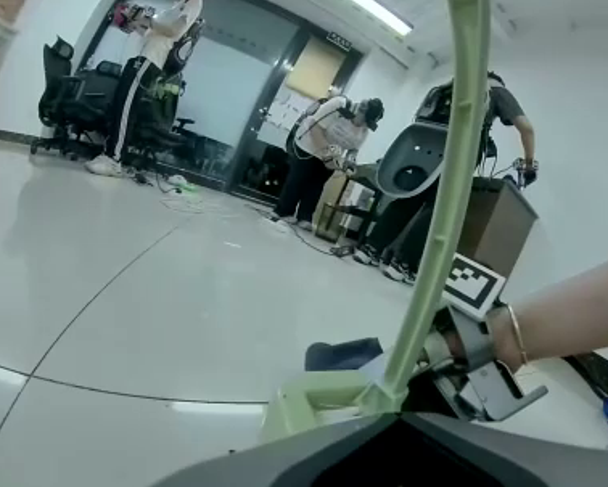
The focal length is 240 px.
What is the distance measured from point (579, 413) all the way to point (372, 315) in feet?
2.051

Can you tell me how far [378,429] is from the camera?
0.074 metres

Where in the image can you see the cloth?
[343,352]

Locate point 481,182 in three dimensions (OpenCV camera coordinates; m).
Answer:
(0.941, -0.393, 1.119)

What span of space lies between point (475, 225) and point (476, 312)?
1187 mm

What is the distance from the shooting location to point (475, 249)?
1034 millimetres

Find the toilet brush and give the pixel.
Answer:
[452, 130]

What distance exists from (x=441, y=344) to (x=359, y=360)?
0.254 feet

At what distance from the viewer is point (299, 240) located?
145.1cm

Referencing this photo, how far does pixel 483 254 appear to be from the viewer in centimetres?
104.2

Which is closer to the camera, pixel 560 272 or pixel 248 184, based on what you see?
pixel 560 272

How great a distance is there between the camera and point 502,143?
1509mm

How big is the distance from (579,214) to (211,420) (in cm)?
178.4

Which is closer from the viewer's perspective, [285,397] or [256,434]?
[285,397]

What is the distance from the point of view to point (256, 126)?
3.278 m

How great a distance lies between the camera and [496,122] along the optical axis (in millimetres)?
1622

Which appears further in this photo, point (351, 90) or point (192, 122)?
point (351, 90)

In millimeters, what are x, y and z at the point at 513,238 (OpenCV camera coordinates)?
(1190, -89, 1080)

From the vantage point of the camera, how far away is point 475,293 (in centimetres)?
17.9
